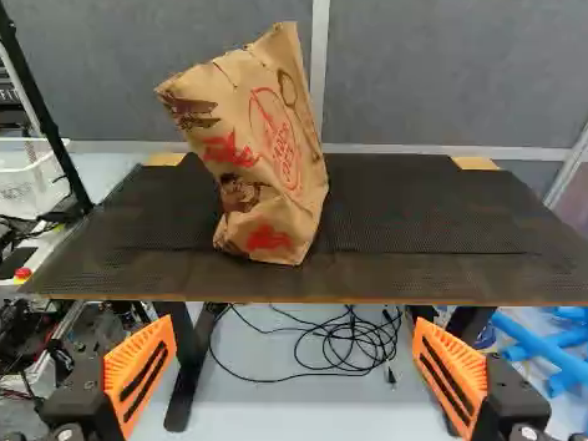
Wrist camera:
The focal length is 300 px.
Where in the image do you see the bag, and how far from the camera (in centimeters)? (264,160), 43.7 cm
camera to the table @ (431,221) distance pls approximately 67.8 cm
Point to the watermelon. I don't see a watermelon.
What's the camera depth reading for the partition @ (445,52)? approximately 88.7 cm
